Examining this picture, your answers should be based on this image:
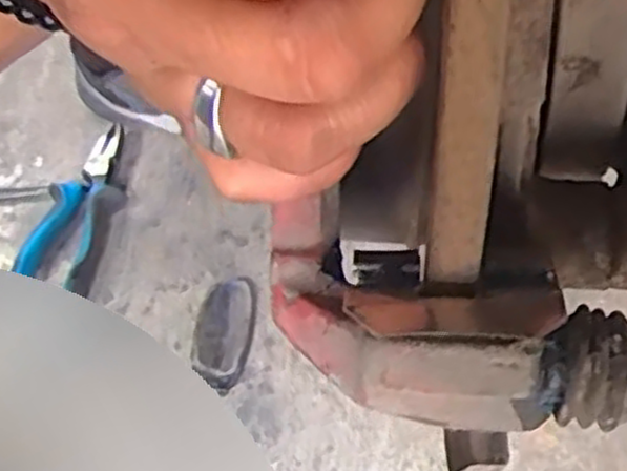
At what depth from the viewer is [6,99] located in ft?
2.56

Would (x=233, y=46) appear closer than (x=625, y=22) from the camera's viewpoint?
Yes

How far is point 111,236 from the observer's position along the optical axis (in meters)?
0.64

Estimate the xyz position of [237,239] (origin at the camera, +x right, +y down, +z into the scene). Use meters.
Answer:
(-0.059, 0.003, 0.633)

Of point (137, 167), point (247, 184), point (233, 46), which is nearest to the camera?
point (233, 46)

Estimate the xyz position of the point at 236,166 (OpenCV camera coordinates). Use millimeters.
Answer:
(-16, -14, 171)

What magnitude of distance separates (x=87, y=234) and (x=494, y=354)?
1.659ft

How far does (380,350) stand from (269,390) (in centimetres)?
38.2

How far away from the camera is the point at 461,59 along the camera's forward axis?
0.14 m

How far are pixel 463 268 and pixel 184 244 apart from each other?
0.49 metres

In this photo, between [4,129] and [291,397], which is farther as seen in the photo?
[4,129]

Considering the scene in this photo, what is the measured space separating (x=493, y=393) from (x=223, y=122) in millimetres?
74

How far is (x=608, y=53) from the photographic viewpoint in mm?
202

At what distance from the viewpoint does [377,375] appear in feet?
0.53

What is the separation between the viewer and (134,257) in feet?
2.06

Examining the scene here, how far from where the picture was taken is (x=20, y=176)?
698 mm

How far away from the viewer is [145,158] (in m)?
0.71

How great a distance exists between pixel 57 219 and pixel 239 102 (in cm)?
51.9

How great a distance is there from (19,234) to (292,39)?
0.57 m

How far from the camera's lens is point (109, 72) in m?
0.66

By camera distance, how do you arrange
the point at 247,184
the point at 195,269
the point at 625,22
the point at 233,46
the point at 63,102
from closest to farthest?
the point at 233,46
the point at 247,184
the point at 625,22
the point at 195,269
the point at 63,102

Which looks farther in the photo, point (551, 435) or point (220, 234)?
point (220, 234)

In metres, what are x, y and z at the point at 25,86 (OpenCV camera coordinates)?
(-0.280, -0.144, 0.792)
